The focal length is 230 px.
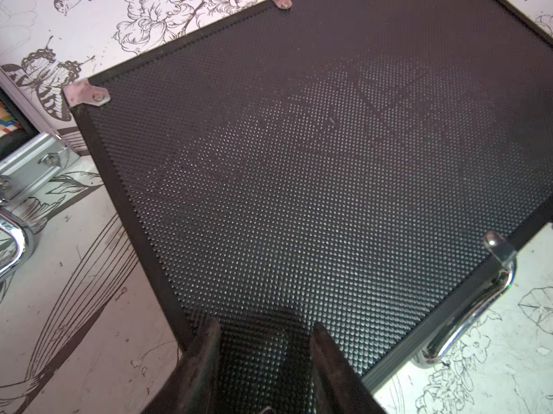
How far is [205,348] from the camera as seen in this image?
72 millimetres

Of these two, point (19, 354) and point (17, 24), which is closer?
point (19, 354)

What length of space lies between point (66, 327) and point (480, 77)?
308mm

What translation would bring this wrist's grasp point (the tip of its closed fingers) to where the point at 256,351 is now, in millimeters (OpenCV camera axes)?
(-4, 8, 1)

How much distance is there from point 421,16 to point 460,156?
104 millimetres

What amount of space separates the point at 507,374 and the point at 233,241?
0.205 metres

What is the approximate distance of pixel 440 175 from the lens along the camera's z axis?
0.440 ft

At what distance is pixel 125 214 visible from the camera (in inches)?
4.23

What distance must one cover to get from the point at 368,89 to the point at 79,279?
222mm

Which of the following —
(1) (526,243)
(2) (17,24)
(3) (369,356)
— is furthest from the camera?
(2) (17,24)

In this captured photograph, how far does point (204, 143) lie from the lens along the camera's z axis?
12.5 cm

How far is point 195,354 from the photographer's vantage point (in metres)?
0.068

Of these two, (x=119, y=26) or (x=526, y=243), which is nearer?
(x=526, y=243)

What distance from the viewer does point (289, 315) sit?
0.337ft

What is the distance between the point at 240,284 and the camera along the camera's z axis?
104 millimetres

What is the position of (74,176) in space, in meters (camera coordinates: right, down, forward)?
(-0.155, -0.022, 0.170)

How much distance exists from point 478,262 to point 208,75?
0.176m

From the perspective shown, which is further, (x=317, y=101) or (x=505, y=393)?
(x=505, y=393)

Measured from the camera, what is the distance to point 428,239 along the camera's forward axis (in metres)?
0.123

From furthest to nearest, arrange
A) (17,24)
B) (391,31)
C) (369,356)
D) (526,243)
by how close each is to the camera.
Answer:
(17,24)
(391,31)
(526,243)
(369,356)

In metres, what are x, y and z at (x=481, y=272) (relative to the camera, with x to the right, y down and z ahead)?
(0.102, 0.031, 0.121)

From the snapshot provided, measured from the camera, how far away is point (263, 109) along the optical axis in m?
0.135

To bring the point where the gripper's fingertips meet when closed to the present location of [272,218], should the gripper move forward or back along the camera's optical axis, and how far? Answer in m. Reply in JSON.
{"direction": "forward", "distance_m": 0.020}

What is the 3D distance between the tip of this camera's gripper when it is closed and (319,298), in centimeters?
2.8

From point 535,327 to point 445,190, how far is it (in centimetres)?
13.6

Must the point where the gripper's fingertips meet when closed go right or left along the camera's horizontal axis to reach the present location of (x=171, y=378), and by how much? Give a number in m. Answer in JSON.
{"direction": "left", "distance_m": 0.023}

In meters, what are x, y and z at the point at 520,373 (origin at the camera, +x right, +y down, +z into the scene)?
(0.164, 0.105, 0.167)
